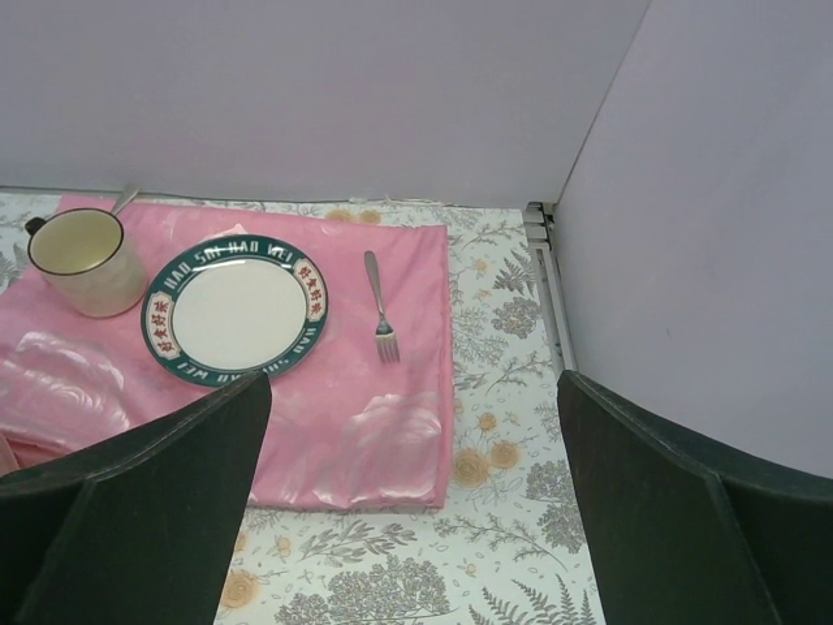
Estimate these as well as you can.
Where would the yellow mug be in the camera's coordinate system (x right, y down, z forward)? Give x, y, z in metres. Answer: (-0.337, -0.066, 0.511)
